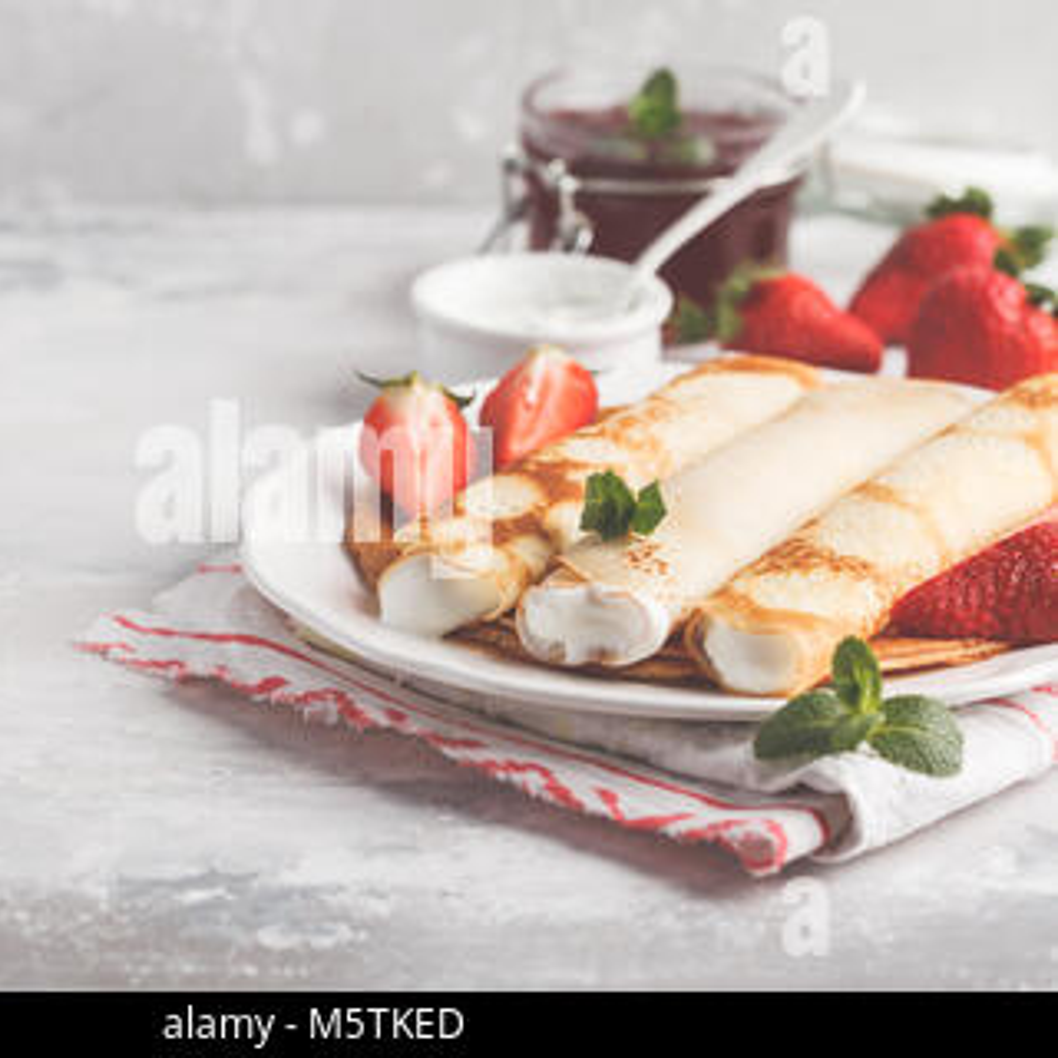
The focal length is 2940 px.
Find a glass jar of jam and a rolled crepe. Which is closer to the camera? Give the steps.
Glass jar of jam: at (652, 163), depth ~ 94.5 cm
Rolled crepe: at (725, 520), depth ~ 73.0 cm
Depths: 73.0 < 94.5
Closer: rolled crepe
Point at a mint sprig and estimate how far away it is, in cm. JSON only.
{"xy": [864, 719], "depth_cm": 66.9}
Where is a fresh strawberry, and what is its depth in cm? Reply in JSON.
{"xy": [937, 256], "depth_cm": 94.0}
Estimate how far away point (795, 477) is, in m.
0.754
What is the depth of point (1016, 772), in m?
0.686
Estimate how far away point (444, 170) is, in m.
1.141
